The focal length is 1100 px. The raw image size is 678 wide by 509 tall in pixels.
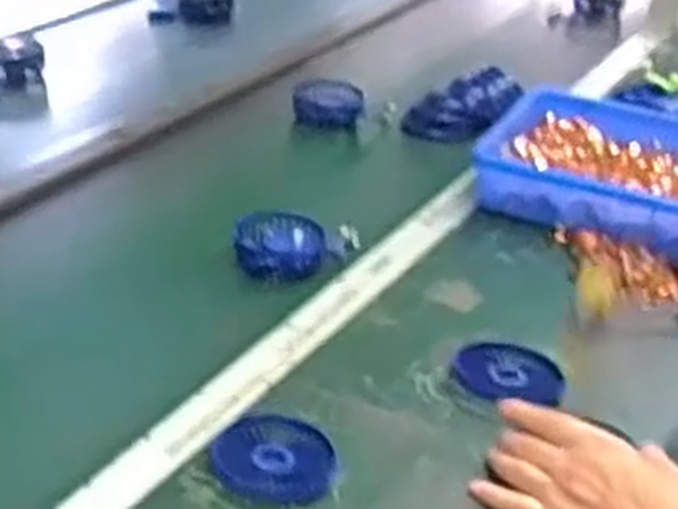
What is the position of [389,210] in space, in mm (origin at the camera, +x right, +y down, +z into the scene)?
(60, -53, 1375)

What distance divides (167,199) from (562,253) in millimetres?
433

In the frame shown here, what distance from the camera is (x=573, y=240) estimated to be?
1.109 meters

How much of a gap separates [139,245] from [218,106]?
30.6 centimetres

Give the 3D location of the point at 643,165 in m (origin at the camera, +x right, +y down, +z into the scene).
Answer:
(0.317, -0.091, 1.221)

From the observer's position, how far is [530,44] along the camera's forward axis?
1855mm

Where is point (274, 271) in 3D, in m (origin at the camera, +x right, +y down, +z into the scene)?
(-0.060, 0.016, 1.020)

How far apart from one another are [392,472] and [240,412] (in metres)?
0.122

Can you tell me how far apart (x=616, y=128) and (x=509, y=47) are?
59.7cm

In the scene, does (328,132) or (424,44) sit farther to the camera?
(424,44)

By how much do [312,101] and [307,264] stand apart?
0.373 meters

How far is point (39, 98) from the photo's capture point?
1428mm

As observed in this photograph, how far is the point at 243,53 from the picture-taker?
5.718ft

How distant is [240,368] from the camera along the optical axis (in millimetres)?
864

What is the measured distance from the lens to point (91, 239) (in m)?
1.137

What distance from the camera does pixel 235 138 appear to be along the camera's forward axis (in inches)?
54.01

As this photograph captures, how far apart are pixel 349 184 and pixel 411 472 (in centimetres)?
66.0

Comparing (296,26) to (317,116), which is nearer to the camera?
(317,116)

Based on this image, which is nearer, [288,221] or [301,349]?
[301,349]

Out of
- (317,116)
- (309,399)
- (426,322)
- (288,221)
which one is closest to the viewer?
(309,399)

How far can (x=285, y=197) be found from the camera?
4.509 feet

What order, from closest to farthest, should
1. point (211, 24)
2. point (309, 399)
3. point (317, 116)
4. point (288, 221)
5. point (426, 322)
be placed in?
point (309, 399) < point (426, 322) < point (288, 221) < point (317, 116) < point (211, 24)

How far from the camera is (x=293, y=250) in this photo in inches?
40.88
